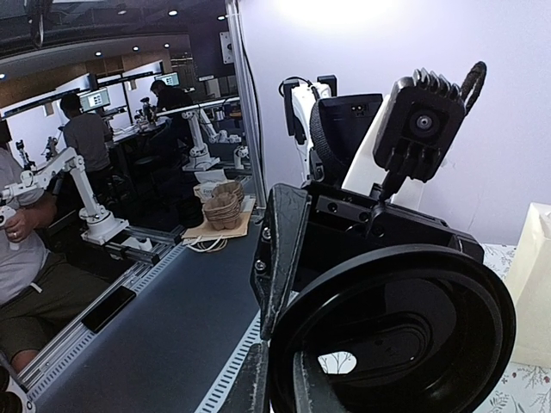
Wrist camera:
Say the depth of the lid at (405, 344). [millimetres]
Around 93 millimetres.

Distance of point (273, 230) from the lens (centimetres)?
It's 13.7 centimetres away.

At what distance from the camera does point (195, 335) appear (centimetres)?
I'd say 56.5 centimetres.

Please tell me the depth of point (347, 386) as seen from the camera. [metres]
That's 0.097 metres.

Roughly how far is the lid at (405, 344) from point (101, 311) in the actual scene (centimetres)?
Somewhere around 76.9 centimetres.

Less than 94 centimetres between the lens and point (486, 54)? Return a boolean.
True

